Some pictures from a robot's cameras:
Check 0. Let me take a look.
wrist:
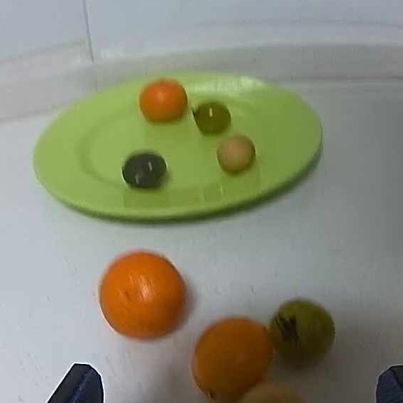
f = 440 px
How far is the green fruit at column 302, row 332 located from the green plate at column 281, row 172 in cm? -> About 12.9 centimeters
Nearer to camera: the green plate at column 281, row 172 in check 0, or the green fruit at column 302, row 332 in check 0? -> The green fruit
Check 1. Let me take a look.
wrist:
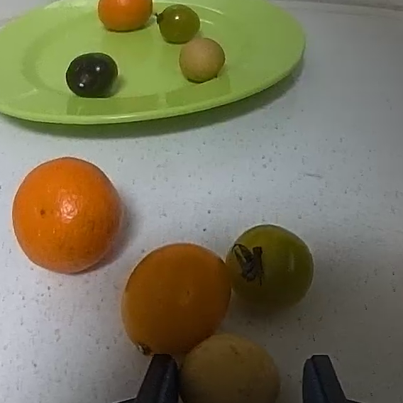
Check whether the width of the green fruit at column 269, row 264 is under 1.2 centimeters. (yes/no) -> No
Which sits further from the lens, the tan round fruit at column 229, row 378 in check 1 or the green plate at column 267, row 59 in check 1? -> The green plate
